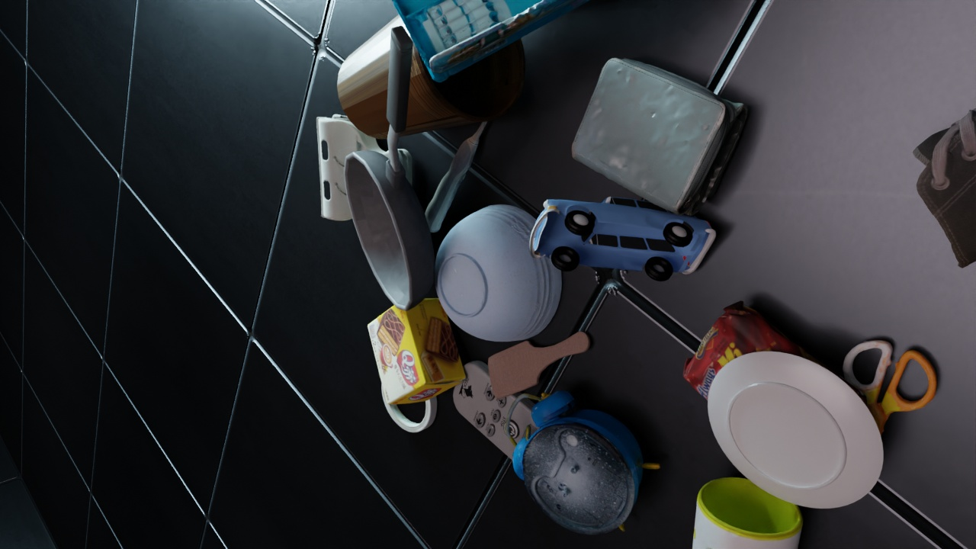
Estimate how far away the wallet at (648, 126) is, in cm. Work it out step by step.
Edge pixels: (588, 102), (727, 164)
Actual span across the line of sight ≈ 12.9 cm
Apparent span = √((727 − 588)² + (164 − 102)²) = 152 px
Focal length ≈ 700 px
Distance = focal length × actual span ÷ apparent span = 700 × 12.9 ÷ 152 = 59.4 cm
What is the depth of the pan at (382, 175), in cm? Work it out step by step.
Edge pixels: (391, 30), (420, 301)
Actual span across the line of sight ≈ 26.6 cm
Apparent span = √((420 − 391)² + (301 − 30)²) = 273 px
Distance = focal length × actual span ÷ apparent span = 700 × 26.6 ÷ 273 = 68.2 cm
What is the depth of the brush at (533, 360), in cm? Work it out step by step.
Edge pixels: (490, 384), (590, 338)
Actual span across the line of sight ≈ 11.6 cm
Apparent span = √((590 − 490)² + (384 − 338)²) = 110 px
Distance = focal length × actual span ÷ apparent span = 700 × 11.6 ÷ 110 = 73.8 cm
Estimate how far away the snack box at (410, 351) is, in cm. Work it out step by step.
Edge pixels: (394, 305), (416, 402)
Actual span across the line of sight ≈ 11.8 cm
Apparent span = √((416 − 394)² + (402 − 305)²) = 99 px
Distance = focal length × actual span ÷ apparent span = 700 × 11.8 ÷ 99 = 83.4 cm
